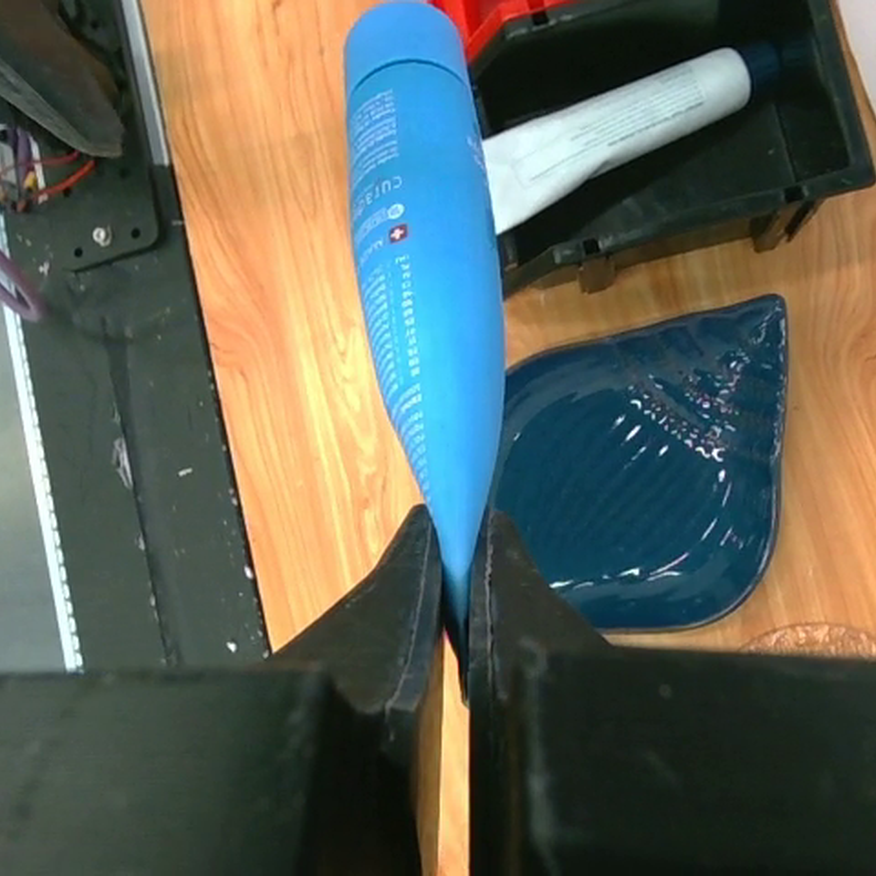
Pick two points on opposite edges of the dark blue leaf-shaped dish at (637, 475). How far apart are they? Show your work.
True span ≈ 14.9 cm
Opposite edges: (640, 331), (640, 630)
Span in the image = 630 - 331 = 299 px
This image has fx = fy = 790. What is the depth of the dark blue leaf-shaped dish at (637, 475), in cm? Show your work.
Distance from the camera = focal length × true span / span in the image = 790 × 14.9 / 299 = 39.4 cm
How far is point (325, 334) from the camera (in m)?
0.46
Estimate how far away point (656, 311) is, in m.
0.42
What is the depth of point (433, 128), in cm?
15.5
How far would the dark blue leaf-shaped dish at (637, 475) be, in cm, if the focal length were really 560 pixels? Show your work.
Distance from the camera = focal length × true span / span in the image = 560 × 14.9 / 299 = 27.9 cm
